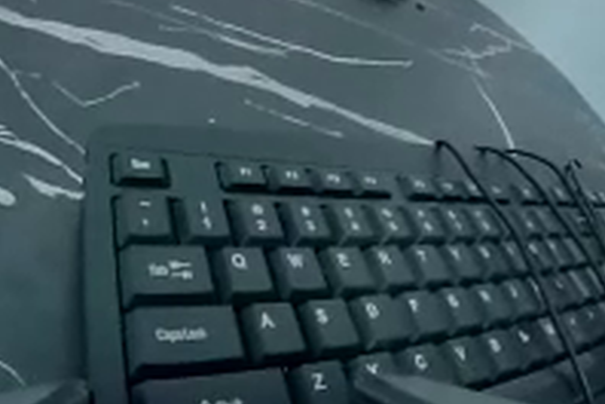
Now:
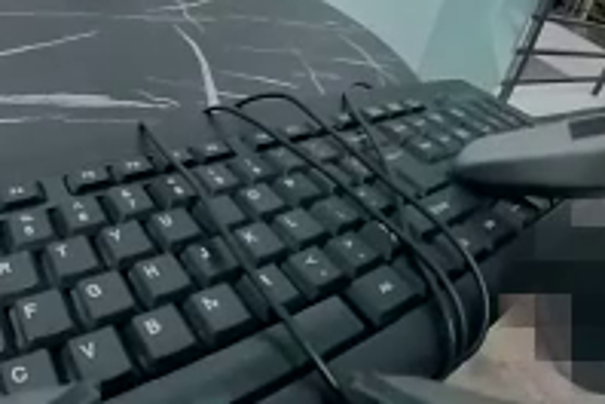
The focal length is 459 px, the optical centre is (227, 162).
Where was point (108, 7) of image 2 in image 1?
[407, 32]
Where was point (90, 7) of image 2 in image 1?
[391, 26]
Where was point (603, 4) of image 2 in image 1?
out of view
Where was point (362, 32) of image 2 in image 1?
out of view
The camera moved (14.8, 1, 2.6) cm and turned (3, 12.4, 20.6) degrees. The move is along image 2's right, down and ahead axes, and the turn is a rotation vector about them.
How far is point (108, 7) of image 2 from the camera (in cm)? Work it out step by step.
Match in image 1: (407, 32)
Lens distortion: too large to triangulate
Depth: about 42.6 cm
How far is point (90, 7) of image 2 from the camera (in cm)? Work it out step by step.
Match in image 1: (391, 26)
Lens distortion: too large to triangulate
Depth: about 42.1 cm
